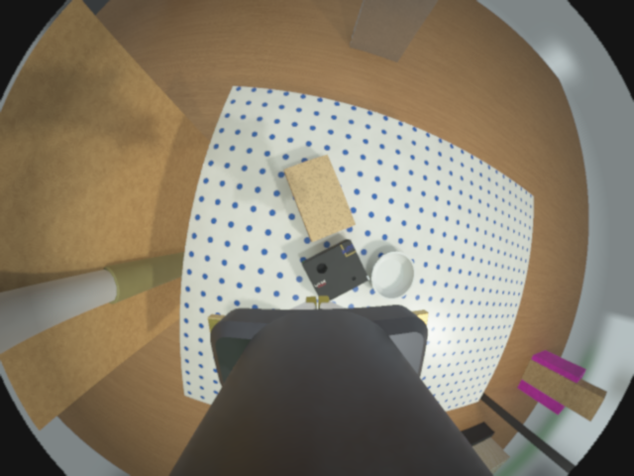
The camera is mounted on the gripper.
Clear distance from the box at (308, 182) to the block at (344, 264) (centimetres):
1.9
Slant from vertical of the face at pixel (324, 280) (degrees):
90
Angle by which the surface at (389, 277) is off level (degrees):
0
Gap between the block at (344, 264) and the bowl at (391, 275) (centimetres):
0.7
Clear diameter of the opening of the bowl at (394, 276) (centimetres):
8.3
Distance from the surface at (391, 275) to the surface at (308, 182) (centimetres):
22.8
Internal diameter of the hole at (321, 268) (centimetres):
1.8
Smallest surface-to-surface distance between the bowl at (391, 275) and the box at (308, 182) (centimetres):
7.4
